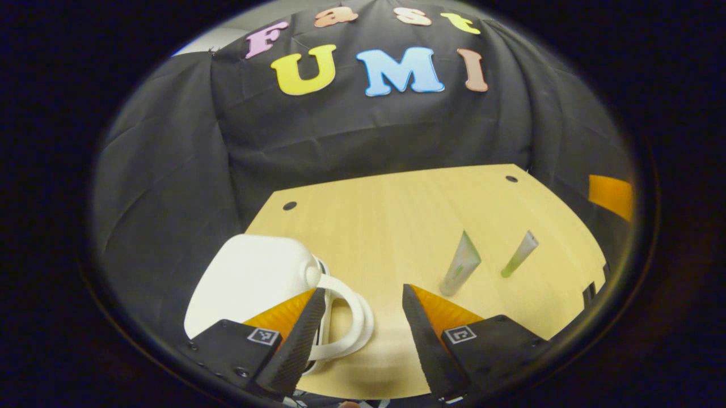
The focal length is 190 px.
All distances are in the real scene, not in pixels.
Q1. The spot at pixel <382, 147> to the spot at pixel <463, 293>, how far? No need to be exact.
A1. Approximately 82 cm.

Q2. I want to know how far the spot at pixel <382, 147> is from the camera. No need to be exact.
A2. Approximately 89 cm.

Q3. Determine the distance from the spot at pixel <283, 199> to the spot at pixel <447, 243>. No need to be exact.
A3. Approximately 68 cm.

Q4. ok so the spot at pixel <455, 202> and the spot at pixel <266, 173>, which one is further away from the camera in this shot
A4. The spot at pixel <266, 173>.

Q5. Tell me how far into the scene the spot at pixel <447, 243> sits, measured from the camera. No need to be exact.
A5. Approximately 41 cm.

Q6. How far back from the lens is the spot at pixel <338, 263>? No need to be exact.
A6. Approximately 42 cm.

Q7. At what distance from the camera does the spot at pixel <463, 293> appear? No need to be exact.
A7. Approximately 28 cm.

